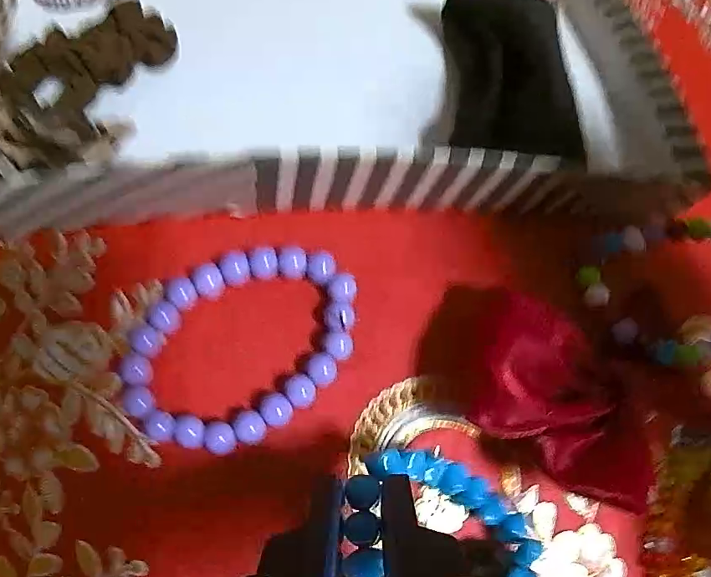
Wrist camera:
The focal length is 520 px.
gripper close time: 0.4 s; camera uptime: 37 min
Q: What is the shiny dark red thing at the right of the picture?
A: A satiny bow-like piece of fabric
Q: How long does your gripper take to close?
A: My gripper takes 0.4 s to close.
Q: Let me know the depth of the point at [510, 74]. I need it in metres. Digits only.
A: 0.184
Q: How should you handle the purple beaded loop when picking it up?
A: Gently, without overstretching it
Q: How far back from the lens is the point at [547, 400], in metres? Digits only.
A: 0.139
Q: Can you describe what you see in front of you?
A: Several beaded bracelets and a shiny dark red piece of fabric lie on a red cloth with floral patterns, beside a white tray with a striped edge that holds some dark items.
